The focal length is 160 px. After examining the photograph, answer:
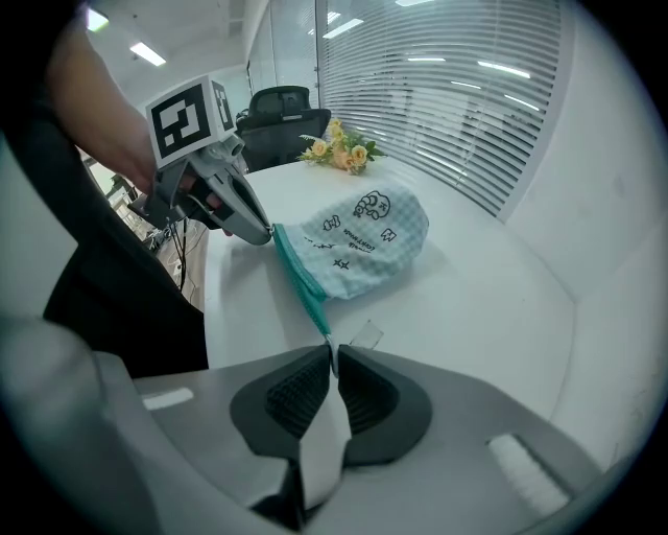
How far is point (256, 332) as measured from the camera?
151 millimetres

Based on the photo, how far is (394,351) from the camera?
0.466 feet

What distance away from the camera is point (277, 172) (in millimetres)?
421

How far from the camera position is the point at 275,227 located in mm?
204

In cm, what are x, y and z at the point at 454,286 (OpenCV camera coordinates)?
(16.4, 2.6, 18.6)

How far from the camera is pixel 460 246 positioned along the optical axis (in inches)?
9.23

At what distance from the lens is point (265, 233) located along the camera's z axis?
0.630ft

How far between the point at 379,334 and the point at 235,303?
16.8 cm

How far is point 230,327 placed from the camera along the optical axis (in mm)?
151

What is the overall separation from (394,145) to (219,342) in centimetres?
77.7

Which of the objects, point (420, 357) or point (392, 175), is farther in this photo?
point (392, 175)

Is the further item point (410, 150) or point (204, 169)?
point (410, 150)

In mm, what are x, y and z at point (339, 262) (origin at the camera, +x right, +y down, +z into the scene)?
(5, -6, 177)

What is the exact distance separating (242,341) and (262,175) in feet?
1.542

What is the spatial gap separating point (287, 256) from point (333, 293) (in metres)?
0.070

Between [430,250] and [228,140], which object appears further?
[430,250]

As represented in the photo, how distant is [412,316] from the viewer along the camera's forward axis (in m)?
0.164

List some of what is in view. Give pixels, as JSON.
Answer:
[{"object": "small clear scrap", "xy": [366, 334]}]
